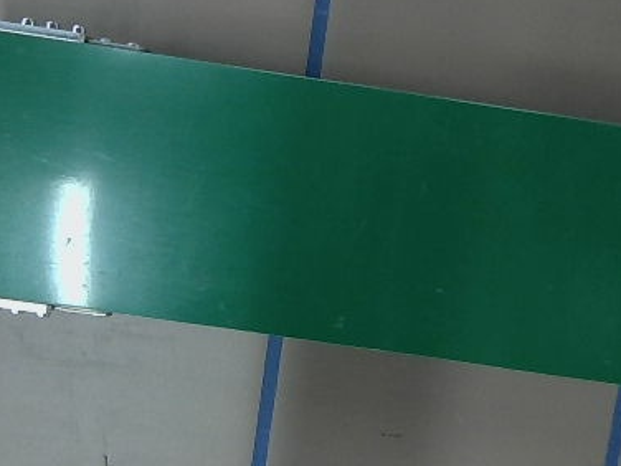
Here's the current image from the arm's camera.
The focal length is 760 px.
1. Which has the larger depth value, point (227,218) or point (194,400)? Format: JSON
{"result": "point (194,400)"}
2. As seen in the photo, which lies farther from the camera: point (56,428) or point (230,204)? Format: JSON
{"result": "point (56,428)"}
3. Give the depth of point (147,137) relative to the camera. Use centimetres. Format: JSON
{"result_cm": 43.0}
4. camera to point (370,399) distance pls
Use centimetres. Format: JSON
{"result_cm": 52.4}
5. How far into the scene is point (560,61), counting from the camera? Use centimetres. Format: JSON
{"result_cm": 50.6}
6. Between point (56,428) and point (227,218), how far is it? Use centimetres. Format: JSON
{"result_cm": 20.3}
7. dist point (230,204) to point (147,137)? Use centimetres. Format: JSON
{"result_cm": 6.0}
